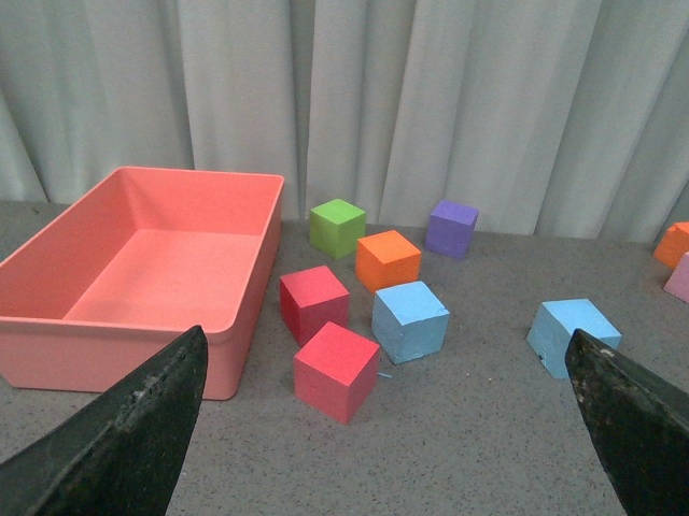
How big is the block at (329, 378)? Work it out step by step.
Real size ≈ 7.9 cm
Endpoints: (314, 406), (355, 333)
Size in the image = √((355 - 314)² + (406 - 333)²) = 84 px
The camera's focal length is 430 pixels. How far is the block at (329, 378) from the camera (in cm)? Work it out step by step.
Distance from the camera = focal length · real size / size in the image = 430 · 7.9 / 84 = 40.4 cm
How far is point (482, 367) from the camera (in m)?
0.474
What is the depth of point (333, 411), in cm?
40.0
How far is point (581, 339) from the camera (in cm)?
9.5
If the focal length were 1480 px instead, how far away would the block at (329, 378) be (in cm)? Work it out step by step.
Distance from the camera = focal length · real size / size in the image = 1480 · 7.9 / 84 = 139.2 cm
